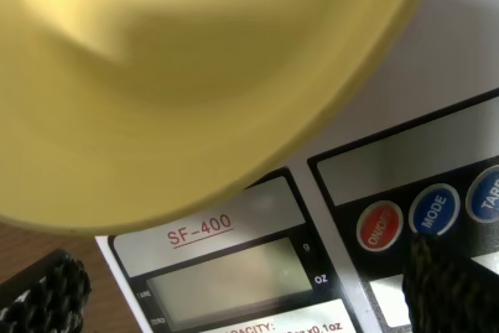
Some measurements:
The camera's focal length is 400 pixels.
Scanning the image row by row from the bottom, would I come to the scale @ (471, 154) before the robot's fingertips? No.
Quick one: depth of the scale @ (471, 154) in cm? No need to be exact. Roughly 10 centimeters from the viewpoint.
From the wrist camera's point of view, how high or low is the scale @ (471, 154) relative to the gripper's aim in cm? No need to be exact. It's 2 centimeters up.
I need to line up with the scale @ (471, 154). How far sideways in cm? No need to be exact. Estimate: 6 centimeters right.
